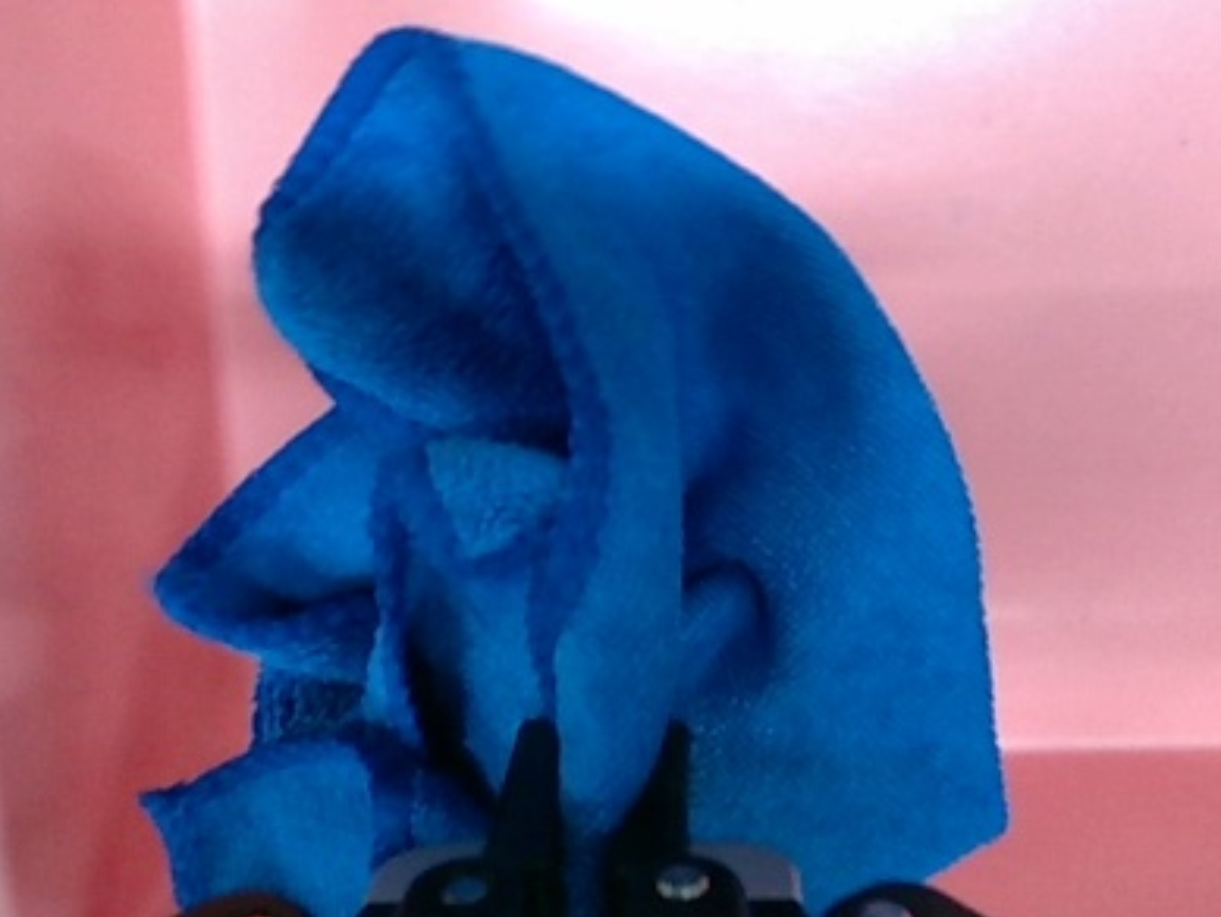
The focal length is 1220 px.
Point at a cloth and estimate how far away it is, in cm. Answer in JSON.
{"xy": [623, 482], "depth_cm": 15.8}
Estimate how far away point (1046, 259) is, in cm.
27.6
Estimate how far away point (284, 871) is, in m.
0.184
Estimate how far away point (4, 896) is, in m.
0.201
